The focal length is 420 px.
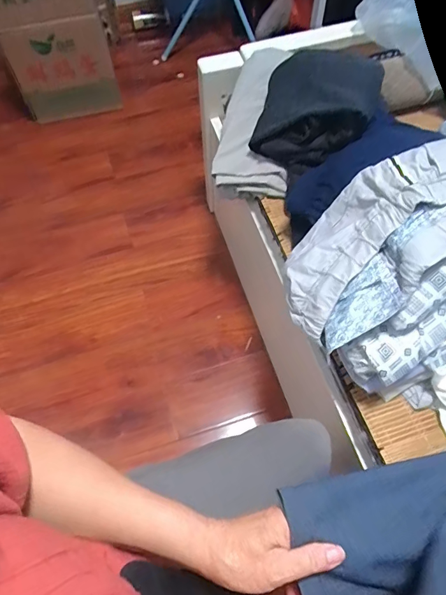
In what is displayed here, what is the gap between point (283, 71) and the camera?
821 mm

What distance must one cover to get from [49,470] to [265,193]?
623mm

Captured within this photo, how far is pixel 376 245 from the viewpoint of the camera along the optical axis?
1.772 ft

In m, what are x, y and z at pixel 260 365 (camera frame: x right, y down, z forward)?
(0.098, 0.181, 1.102)

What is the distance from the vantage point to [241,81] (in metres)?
0.88

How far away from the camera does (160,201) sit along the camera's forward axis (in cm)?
135.9

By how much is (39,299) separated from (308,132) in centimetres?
86.4

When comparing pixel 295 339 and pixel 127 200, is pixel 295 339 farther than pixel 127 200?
No

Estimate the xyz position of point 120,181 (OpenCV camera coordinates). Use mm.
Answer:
(-344, -387, 1396)

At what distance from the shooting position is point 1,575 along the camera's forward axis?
0.20m

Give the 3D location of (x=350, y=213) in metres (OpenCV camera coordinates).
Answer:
(0.183, -0.120, 0.600)

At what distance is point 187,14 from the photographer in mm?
1528

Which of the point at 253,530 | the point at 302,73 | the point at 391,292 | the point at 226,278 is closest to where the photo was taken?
the point at 253,530

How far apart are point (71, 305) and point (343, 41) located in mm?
955

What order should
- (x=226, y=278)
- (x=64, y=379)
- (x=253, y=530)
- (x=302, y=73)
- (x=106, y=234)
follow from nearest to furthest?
(x=253, y=530) < (x=302, y=73) < (x=64, y=379) < (x=226, y=278) < (x=106, y=234)

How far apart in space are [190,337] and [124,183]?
1.972 ft

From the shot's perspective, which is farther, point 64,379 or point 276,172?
point 64,379

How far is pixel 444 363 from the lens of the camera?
0.60 meters

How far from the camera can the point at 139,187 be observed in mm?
1390

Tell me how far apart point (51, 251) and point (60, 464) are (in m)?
1.05

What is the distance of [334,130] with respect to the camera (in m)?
0.71

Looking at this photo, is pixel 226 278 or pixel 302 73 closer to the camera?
pixel 302 73

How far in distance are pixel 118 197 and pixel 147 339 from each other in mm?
512
